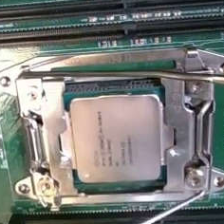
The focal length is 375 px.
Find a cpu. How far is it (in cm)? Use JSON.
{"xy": [114, 140], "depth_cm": 16.5}
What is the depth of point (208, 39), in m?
0.154
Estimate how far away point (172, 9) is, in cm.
14.8
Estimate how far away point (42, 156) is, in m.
0.174
